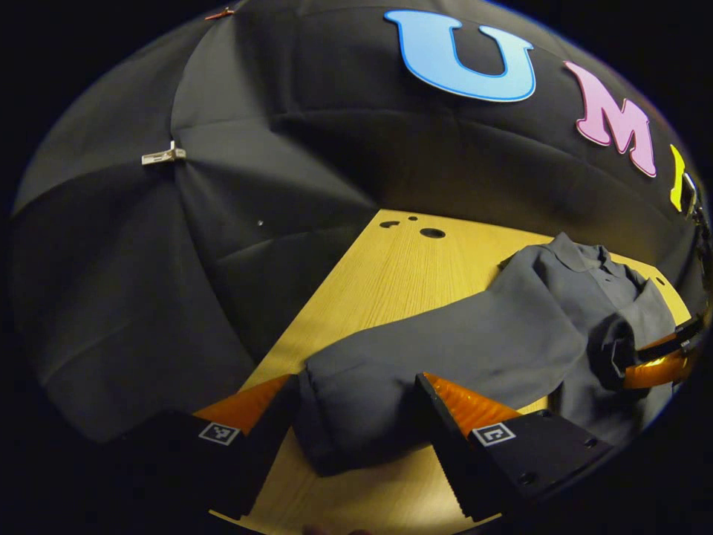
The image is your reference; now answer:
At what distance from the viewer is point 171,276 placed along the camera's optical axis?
1.282 ft

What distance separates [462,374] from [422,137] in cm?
48.0

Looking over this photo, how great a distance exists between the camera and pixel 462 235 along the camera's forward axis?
45.2 cm

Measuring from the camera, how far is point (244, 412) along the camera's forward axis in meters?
0.086

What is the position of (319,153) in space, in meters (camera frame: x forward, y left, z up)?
(0.485, 0.084, 0.298)

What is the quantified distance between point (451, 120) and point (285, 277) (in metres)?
0.562

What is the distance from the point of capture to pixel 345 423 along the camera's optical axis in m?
0.124

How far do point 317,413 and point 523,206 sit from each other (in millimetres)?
612

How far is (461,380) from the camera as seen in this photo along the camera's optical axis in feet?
0.518

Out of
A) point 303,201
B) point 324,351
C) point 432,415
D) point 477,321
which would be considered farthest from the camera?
point 303,201

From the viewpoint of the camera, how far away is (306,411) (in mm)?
135

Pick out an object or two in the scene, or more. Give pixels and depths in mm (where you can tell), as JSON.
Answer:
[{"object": "metal clip", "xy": [163, 155]}, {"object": "table", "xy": [388, 275], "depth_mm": 319}]

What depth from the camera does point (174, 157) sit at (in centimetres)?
31.4

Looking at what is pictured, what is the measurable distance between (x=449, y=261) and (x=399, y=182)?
274 mm

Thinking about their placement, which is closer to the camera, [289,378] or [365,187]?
[289,378]

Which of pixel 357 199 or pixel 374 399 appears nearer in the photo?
pixel 374 399

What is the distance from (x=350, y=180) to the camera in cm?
53.9

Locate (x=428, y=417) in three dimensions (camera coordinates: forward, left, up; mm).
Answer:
(102, -40, -93)
